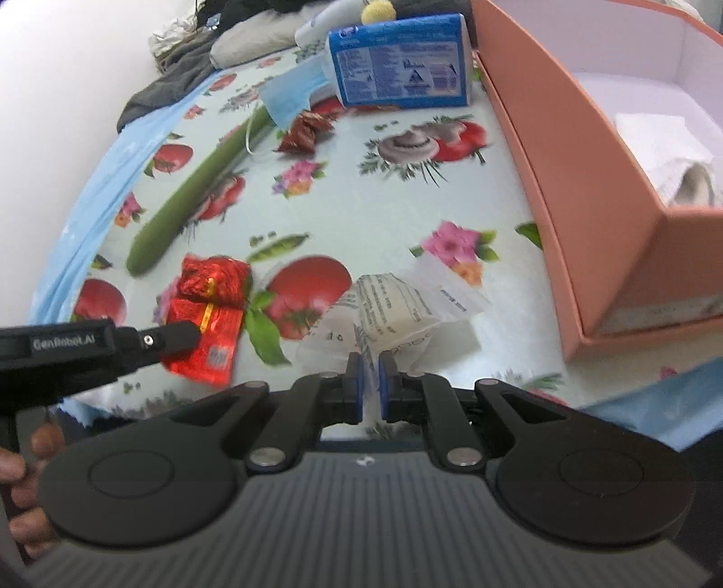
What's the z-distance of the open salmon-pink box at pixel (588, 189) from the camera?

Depth: 113 millimeters.

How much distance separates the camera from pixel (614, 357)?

Depth: 149 millimeters.

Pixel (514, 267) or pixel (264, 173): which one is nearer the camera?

Pixel (514, 267), by the look of it.

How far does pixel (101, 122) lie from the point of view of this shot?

1048 millimeters or so.

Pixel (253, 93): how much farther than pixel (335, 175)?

By about 180 millimeters.

